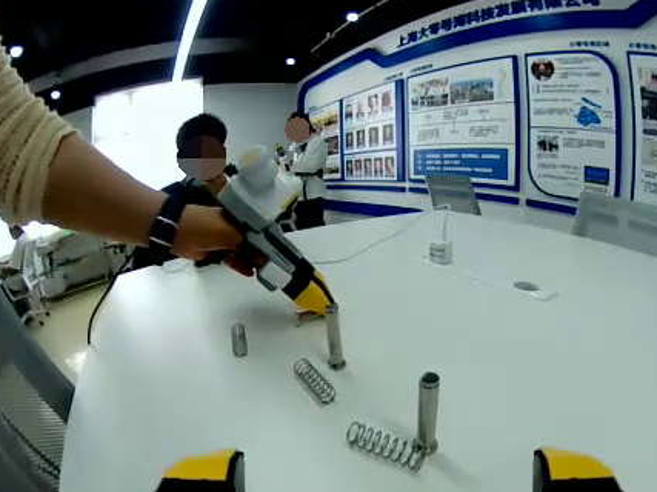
Let me know the depth of the spot at 316,162.
Options: 108.5 inches | 62.5 inches
108.5 inches
What's the straight distance from the spot at 170,291 over to the spot at 122,311?
Options: 3.9 inches | 2.2 inches | 1.3 inches
3.9 inches
From the camera, how far is the spot at 522,220?
Options: 80.7 inches | 142.9 inches
80.7 inches
Please determine how far apart the spot at 316,162 and the spot at 616,463 are.
Options: 110.2 inches | 223.9 inches
110.2 inches
Who is nearer to the camera, the spot at 346,149 or the spot at 616,463?
Options: the spot at 346,149 | the spot at 616,463
the spot at 616,463
What's the range from the camera to the spot at 253,189?
Options: 6.6 inches | 46.1 inches | 12.6 inches | 24.1 inches
12.6 inches
How far from the camera would you say the spot at 170,291 is?
Options: 62.5 inches | 21.1 inches | 43.5 inches | 30.3 inches
21.1 inches
